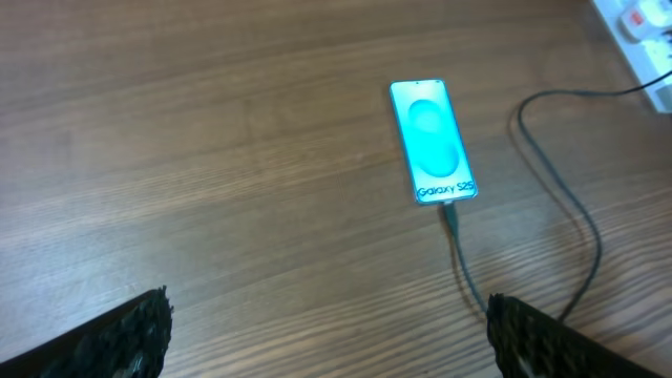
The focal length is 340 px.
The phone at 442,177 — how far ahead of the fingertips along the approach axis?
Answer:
About 26 centimeters.
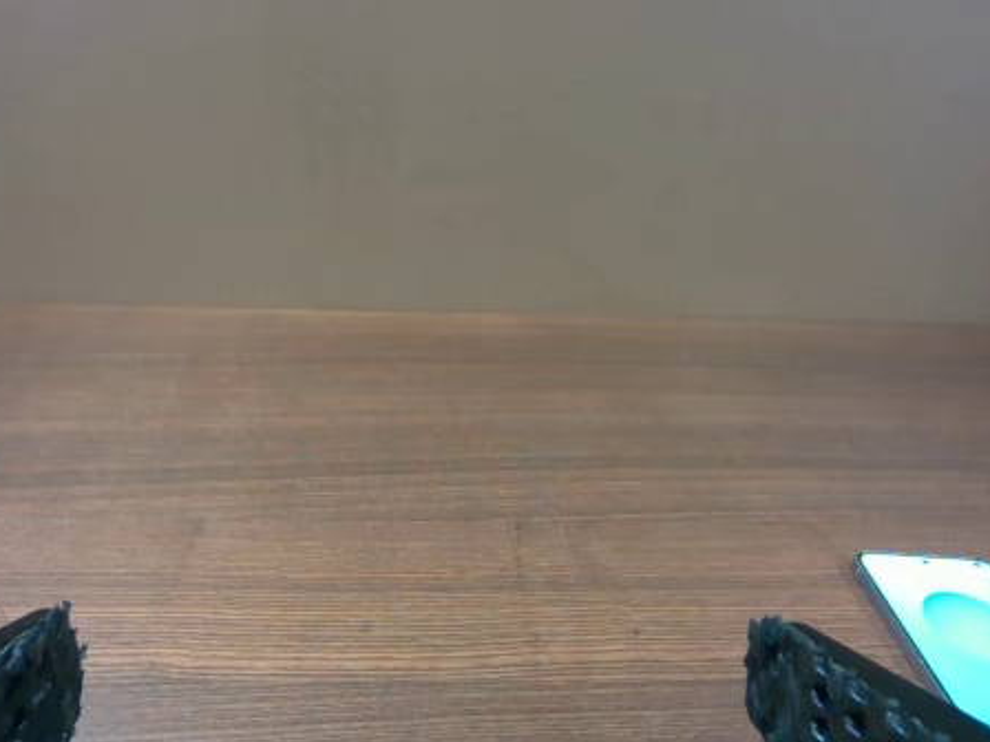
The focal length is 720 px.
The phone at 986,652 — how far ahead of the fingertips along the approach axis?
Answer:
About 17 centimeters.
